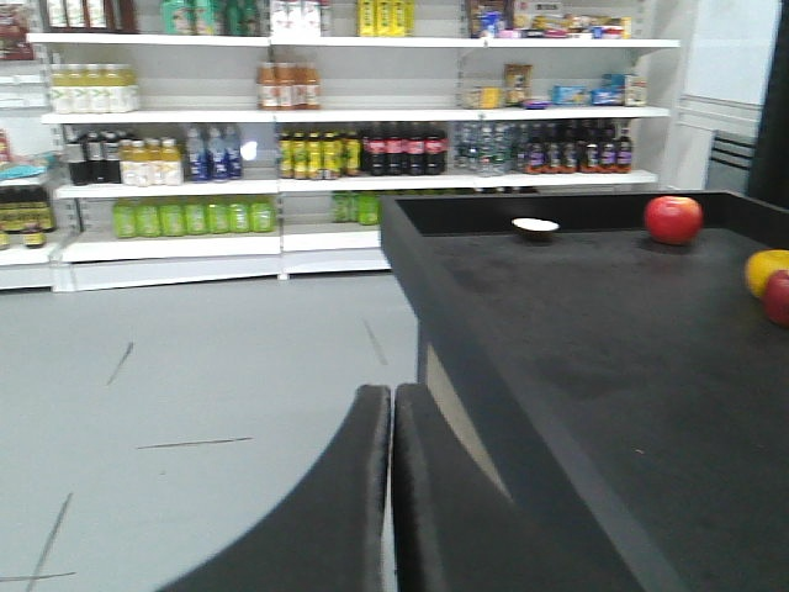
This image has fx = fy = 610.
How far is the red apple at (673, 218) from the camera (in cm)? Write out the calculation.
Real size ≈ 8.7 cm
Endpoints: (673, 196), (673, 244)
Apparent size = 244 - 196 = 48 px
Distance from the camera = focal length * real size / apparent size = 610 * 8.7 / 48 = 110.6 cm
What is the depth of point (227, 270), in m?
2.670
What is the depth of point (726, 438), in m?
0.580
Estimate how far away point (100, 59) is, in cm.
262.6
